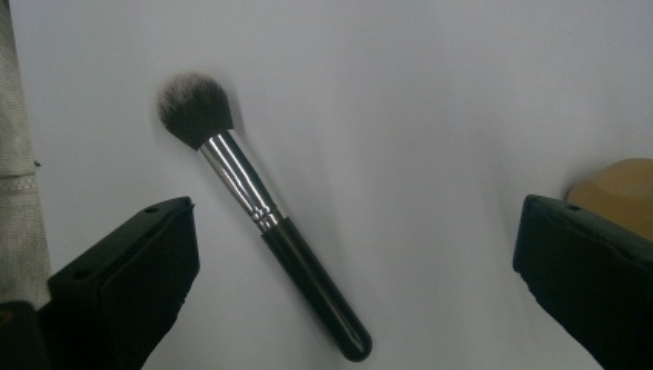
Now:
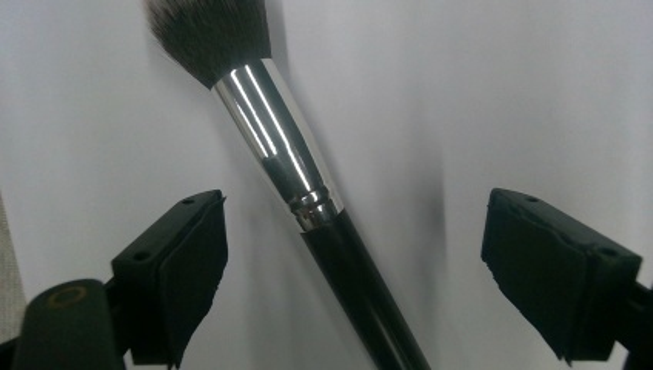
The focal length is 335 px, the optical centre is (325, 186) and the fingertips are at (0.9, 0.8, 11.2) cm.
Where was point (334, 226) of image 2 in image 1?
[281, 227]
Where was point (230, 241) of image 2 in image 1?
[201, 249]
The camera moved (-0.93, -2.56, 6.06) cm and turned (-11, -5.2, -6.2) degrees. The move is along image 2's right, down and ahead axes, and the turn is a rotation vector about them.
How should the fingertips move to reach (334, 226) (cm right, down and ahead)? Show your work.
Same point in image 1: (281, 227)
Lens distortion: small
Without the rotation = (281, 227) rotated by (11, 5.2, 6.2) degrees = (311, 159)
Shift in y = 159 - 226 = -67 px
Pixels from centre = 159 - 186 = -27 px
Depth = (focal length * move down - pixels from centre * move ahead) / shift = (335 * (-2.56) - (-27) * 6.06) / (-67) = (-857.6 - (-163.62)) / (-67) = -693.98 / (-67) = 10.4 cm
Right of the camera = (x - centre x) * depth / focal length = (334 - 325) * 10.4 / 335 = 0.3 cm
Down from the camera = (y - centre y) * depth / focal length = (226 - 186) * 10.4 / 335 = 1.2 cm
From the fingertips = (right, down, depth) - fingertips = (0.3, 1.2, 10.4) - (0.9, 0.8, 11.2) = (-0.6, 0.4, -0.8) cm
Would the fingertips close on that exact spot? yes
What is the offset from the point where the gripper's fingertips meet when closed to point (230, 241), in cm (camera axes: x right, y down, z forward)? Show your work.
Same point in image 1: (201, 249)
Lens distortion: small
Without the rotation = (201, 249) rotated by (11, 5.2, 6.2) degrees = (234, 172)
Shift in y = 172 - 241 = -69 px
Pixels from centre = 172 - 186 = -14 px
Depth = (focal length * move down - pixels from centre * move ahead) / shift = (335 * (-2.56) - (-14) * 6.06) / (-69) = (-857.6 - (-84.84)) / (-69) = -772.76 / (-69) = 11.2 cm
Right of the camera = (x - centre x) * depth / focal length = (230 - 325) * 11.2 / 335 = -3.2 cm
Down from the camera = (y - centre y) * depth / focal length = (241 - 186) * 11.2 / 335 = 1.8 cm
From the fingertips = (right, down, depth) - fingertips = (-3.2, 1.8, 11.2) - (0.9, 0.8, 11.2) = (-4.1, 1.0, 0.0) cm
Would the fingertips close on that exact spot? maybe
